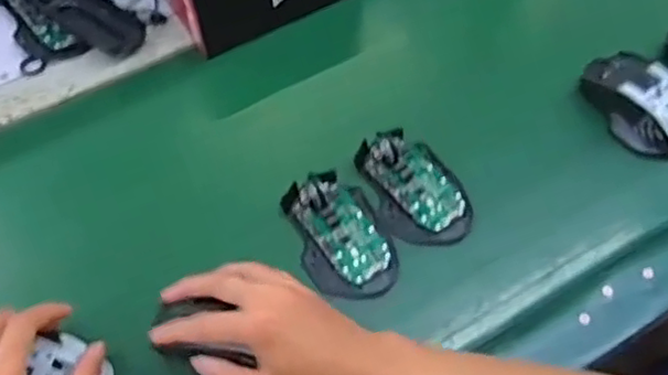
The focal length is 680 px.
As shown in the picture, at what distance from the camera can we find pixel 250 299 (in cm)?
46.0

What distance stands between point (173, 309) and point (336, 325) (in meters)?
0.127

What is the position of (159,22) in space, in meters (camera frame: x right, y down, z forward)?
(-0.182, -0.171, 0.712)

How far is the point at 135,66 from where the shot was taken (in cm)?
67.1

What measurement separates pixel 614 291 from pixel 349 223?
0.215m

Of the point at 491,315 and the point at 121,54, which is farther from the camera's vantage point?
the point at 121,54

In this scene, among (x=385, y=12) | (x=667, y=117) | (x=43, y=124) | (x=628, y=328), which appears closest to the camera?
(x=628, y=328)

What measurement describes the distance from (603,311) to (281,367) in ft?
0.851

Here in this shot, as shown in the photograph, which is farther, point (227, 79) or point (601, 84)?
point (227, 79)

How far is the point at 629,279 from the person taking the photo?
0.544 m

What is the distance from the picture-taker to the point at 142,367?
1.741 feet

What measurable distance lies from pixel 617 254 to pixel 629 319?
0.058 metres

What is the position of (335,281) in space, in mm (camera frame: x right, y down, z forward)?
(1, 75, 543)

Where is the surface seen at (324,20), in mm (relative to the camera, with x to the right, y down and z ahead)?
(-10, -173, 709)

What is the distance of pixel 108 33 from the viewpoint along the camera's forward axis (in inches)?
26.86

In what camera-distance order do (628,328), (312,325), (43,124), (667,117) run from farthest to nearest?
(43,124) > (667,117) > (628,328) > (312,325)

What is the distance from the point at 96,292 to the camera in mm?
574

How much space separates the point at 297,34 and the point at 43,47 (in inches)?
9.93

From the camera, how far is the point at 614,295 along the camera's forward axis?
1.762 ft

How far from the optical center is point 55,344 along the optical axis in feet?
1.615

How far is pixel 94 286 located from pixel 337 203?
0.713ft

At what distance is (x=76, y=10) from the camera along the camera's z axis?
69.0cm

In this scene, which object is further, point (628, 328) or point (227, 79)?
point (227, 79)
